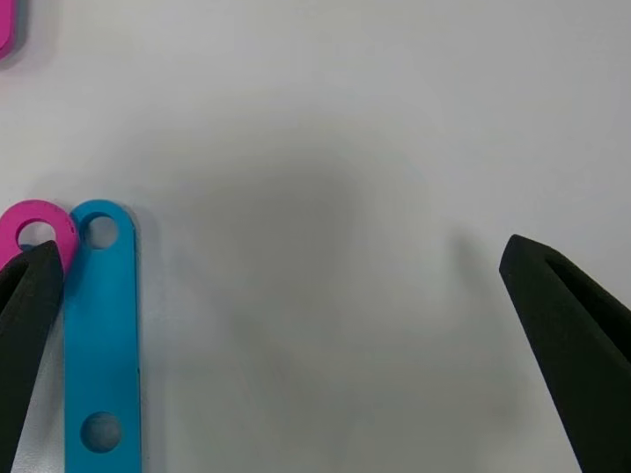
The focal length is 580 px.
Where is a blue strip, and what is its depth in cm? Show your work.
Position in the image: (99, 311)
Edge pixels: (65, 393), (139, 392)
Size in pixels = sqrt((139 - 65)^2 + (393 - 392)^2) = 74 px
Physical size ≈ 1.8 cm
Depth = focal length * physical size / size in pixels = 580 * 1.8 / 74 = 14.1 cm
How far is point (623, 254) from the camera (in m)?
0.175
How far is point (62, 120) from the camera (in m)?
0.162
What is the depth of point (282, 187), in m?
0.166
